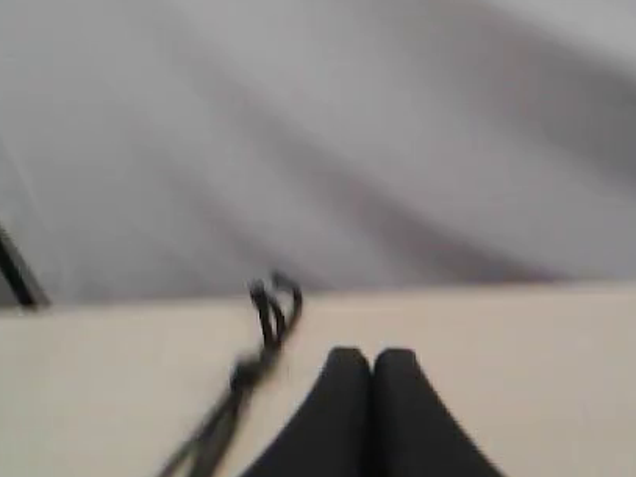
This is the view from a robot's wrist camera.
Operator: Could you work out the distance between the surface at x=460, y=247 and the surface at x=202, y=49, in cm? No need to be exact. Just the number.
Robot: 33
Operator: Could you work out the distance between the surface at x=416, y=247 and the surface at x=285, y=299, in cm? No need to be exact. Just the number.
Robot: 18
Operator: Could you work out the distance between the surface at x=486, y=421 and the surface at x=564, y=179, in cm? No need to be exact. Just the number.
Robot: 29
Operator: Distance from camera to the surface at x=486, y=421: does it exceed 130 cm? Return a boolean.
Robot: false
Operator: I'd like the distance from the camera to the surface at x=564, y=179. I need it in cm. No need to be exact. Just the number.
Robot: 73
